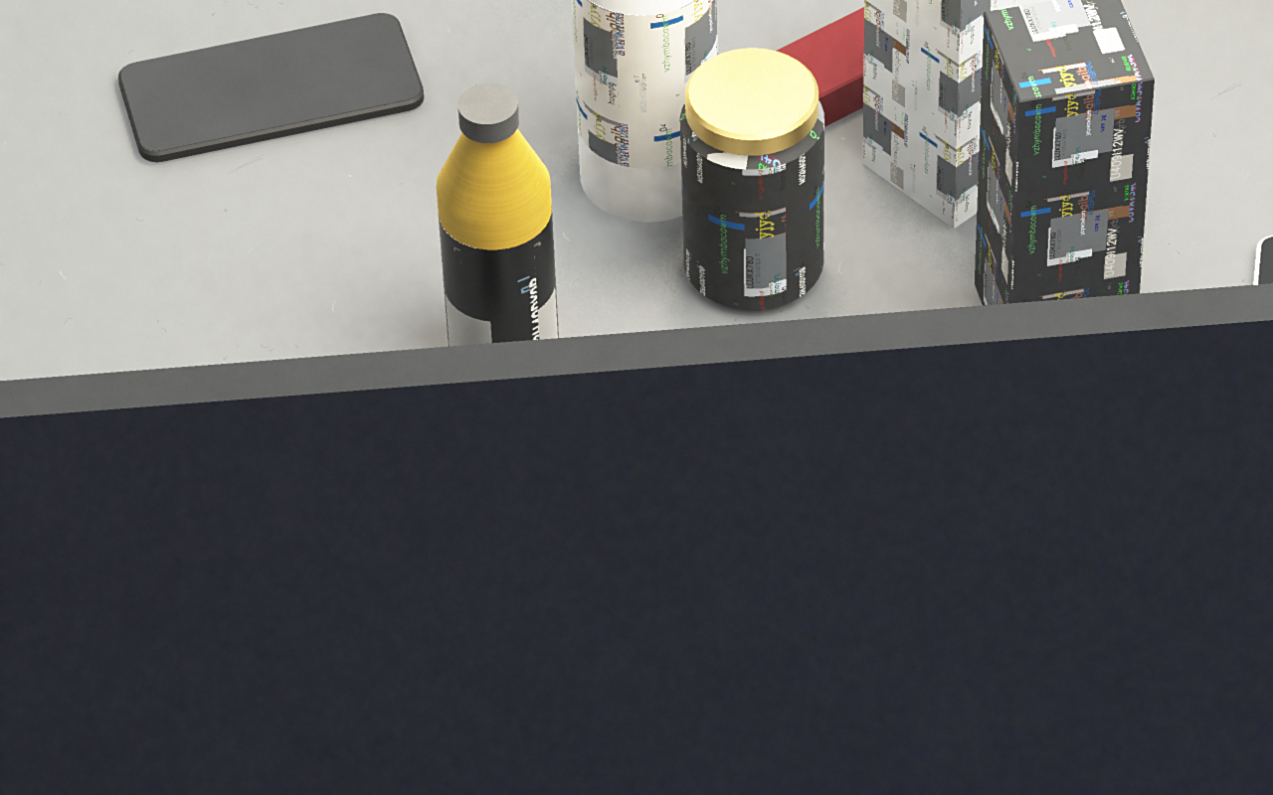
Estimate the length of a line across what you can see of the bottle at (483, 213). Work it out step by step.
Real span: about 5.7 cm
Opposite edges: (439, 217), (551, 208)
Apparent span = sqrt((551 - 439)^2 + (217 - 208)^2) = 112 px
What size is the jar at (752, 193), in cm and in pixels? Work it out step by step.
Real span: about 14.0 cm
Opposite edges: (752, 49), (752, 309)
Apparent span = 309 - 49 = 260 px
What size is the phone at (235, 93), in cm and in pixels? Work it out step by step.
Real span: about 16.0 cm
Opposite edges: (128, 116), (412, 58)
Apparent span = sqrt((412 - 128)^2 + (116 - 58)^2) = 290 px
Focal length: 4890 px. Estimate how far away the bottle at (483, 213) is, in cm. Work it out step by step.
Depth = focal length * real span / apparent span = 4890 * 5.7 / 112 = 248.9 cm
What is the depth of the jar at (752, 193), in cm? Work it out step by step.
Depth = focal length * real span / apparent span = 4890 * 14.0 / 260 = 263.3 cm
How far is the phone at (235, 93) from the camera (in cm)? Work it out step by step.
Depth = focal length * real span / apparent span = 4890 * 16.0 / 290 = 269.8 cm
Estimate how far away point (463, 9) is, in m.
2.75
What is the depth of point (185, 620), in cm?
199.8
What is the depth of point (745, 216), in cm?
252.2
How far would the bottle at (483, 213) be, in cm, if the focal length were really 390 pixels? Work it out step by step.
Depth = focal length * real span / apparent span = 390 * 5.7 / 112 = 19.8 cm
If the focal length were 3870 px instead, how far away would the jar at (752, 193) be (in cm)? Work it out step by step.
Depth = focal length * real span / apparent span = 3870 * 14.0 / 260 = 208.4 cm
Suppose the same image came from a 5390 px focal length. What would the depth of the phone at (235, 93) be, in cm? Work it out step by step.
Depth = focal length * real span / apparent span = 5390 * 16.0 / 290 = 297.4 cm
